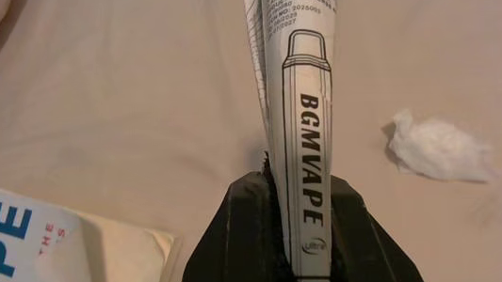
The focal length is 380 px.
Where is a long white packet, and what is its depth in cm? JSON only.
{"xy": [304, 69], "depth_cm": 7.1}
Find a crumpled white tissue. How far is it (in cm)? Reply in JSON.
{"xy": [440, 148], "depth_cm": 26.1}
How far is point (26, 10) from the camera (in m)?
0.483
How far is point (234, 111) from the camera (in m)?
0.334
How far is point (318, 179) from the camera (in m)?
0.067
